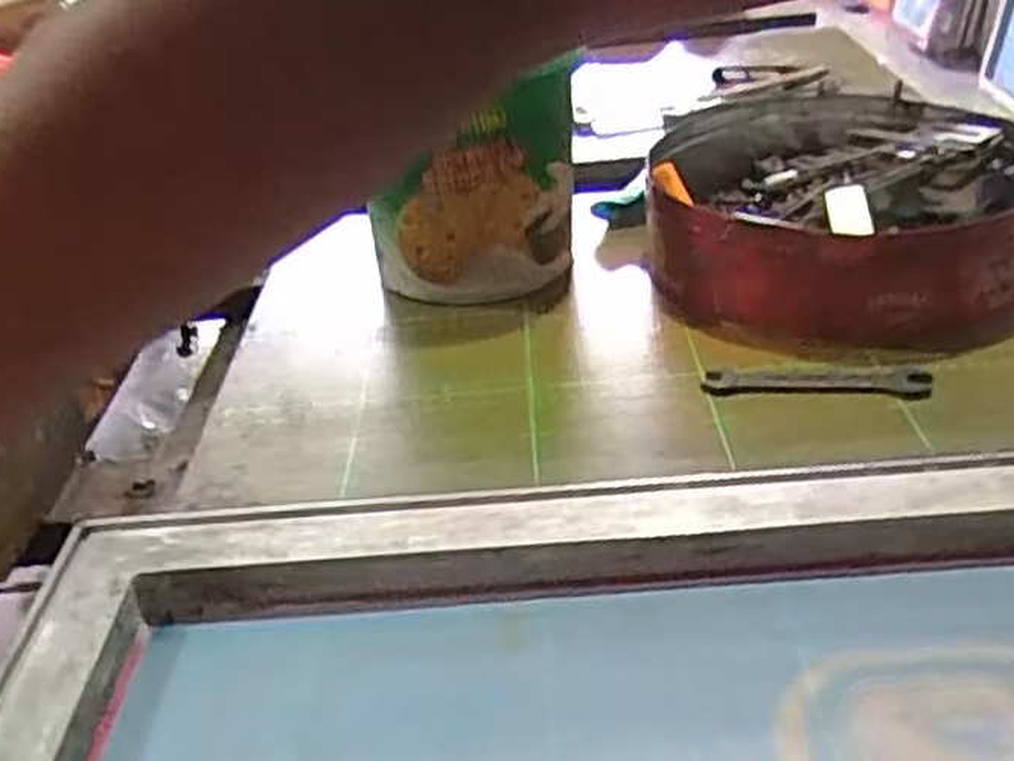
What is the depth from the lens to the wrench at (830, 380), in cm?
59.8
